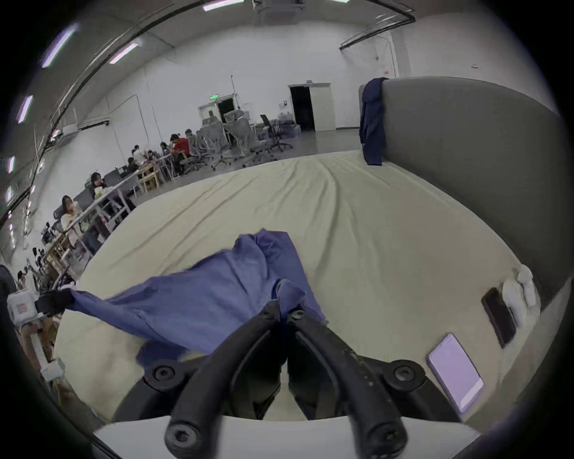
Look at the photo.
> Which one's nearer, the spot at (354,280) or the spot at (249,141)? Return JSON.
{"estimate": "spot at (354,280)"}
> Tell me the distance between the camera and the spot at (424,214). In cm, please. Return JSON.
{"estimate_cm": 43.6}
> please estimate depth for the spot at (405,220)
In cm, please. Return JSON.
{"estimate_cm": 43.4}
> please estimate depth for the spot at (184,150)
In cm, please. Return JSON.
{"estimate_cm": 366.4}
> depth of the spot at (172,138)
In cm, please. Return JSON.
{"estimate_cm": 350.3}
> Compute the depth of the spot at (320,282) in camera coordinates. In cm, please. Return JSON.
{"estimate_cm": 33.3}
